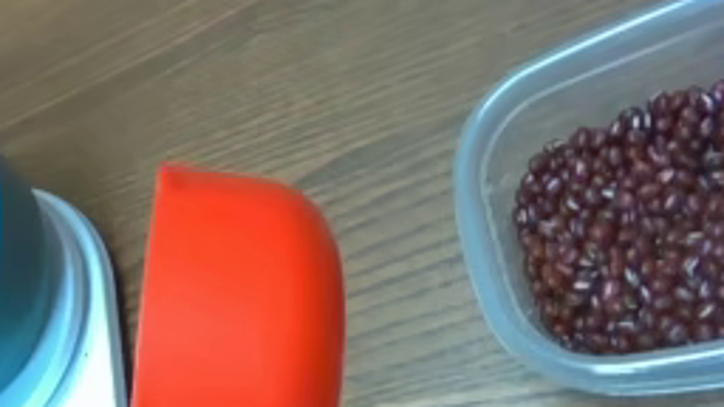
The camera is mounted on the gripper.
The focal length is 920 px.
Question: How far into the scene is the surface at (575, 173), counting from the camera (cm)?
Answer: roughly 35 cm

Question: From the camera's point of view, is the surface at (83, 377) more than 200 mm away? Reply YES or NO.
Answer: YES

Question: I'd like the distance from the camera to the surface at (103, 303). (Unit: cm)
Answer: roughly 42 cm

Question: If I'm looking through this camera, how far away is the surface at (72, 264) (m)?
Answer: roughly 0.42 m

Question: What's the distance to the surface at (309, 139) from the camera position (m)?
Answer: roughly 0.44 m

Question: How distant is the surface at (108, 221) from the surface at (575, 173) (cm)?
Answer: roughly 24 cm

